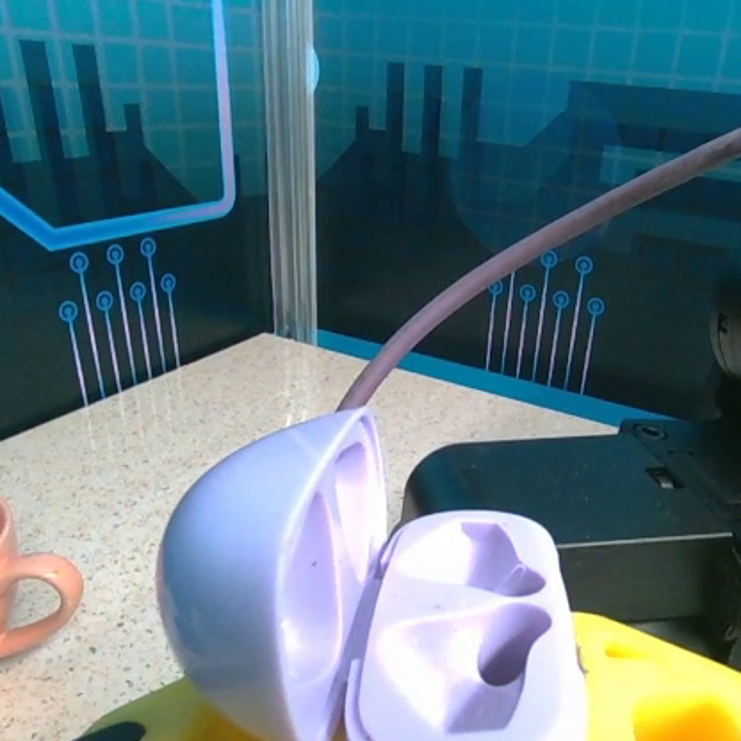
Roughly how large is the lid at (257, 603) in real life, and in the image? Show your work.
Real size ≈ 2.8 cm
Opposite edges: (229, 717), (303, 422)
Apparent size = √((303 − 229)² + (717 − 422)²) = 304 px
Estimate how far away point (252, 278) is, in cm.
79.2
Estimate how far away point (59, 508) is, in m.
0.481
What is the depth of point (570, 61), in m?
0.624
